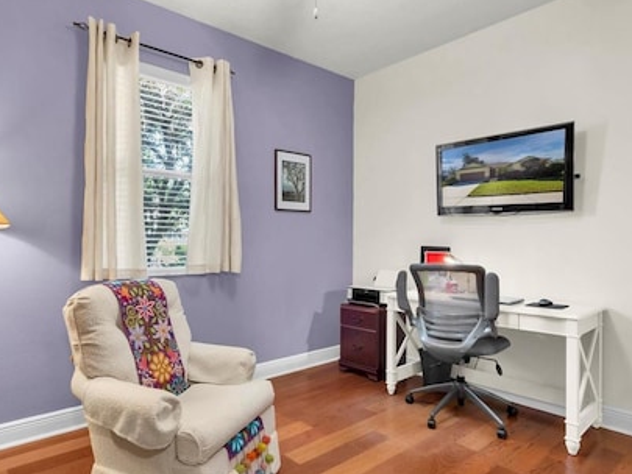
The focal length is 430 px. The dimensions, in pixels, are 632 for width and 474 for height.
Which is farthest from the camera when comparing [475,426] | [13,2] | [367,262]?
[367,262]

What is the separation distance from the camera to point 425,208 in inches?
146

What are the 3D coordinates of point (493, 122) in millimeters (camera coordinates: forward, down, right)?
(3310, -826, 1258)

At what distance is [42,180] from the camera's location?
2298 mm

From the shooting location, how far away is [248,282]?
3.36 meters

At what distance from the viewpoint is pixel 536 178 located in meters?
3.05

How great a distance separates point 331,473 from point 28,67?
8.80 feet

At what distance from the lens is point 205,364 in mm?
2117

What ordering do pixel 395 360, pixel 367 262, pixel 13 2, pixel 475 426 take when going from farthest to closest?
pixel 367 262 > pixel 395 360 > pixel 475 426 > pixel 13 2

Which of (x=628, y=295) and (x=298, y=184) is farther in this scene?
(x=298, y=184)

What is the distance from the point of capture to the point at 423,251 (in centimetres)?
360

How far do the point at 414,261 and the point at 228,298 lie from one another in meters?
1.59

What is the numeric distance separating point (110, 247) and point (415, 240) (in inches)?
95.3

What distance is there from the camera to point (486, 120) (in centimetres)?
335

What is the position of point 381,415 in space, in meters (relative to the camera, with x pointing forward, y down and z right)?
(2.84, 1.15, 0.40)

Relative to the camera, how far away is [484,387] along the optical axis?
335 centimetres

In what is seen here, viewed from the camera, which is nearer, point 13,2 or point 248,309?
point 13,2

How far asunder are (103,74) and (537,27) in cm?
285

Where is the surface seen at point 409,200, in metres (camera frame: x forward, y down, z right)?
(3.81, -0.31, 0.77)

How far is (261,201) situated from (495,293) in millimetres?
1805

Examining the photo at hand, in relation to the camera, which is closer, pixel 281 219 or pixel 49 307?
pixel 49 307

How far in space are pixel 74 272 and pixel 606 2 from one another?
3.58 metres

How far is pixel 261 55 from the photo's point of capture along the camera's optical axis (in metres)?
3.46
